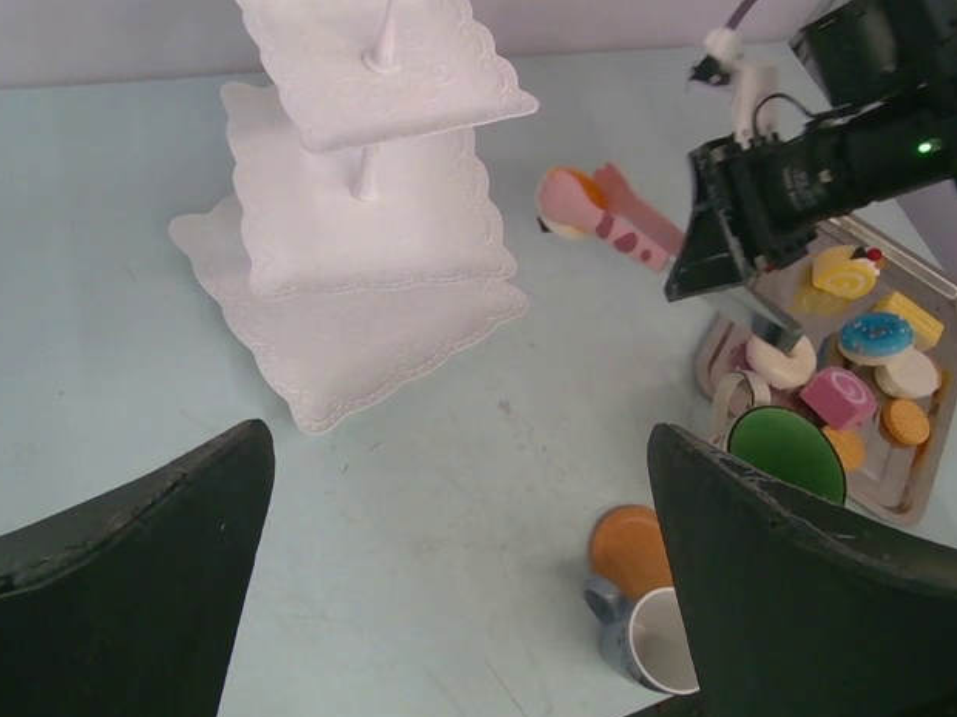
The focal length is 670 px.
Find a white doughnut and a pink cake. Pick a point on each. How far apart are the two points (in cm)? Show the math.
White doughnut: pixel (784, 370), depth ≈ 64.3 cm
Pink cake: pixel (838, 395), depth ≈ 63.4 cm
Gap in the image plane ≈ 5.4 cm
Depth gap = 64.3 − 63.4 = 0.9 cm
Distance = √(gap in the image plane² + depth gap²) = √(5.4² + 0.9²) = 5.5 cm
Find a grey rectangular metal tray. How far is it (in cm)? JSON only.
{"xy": [889, 486], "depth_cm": 64.8}
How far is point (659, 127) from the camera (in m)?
0.806
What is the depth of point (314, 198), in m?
0.495
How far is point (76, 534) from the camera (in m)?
0.084
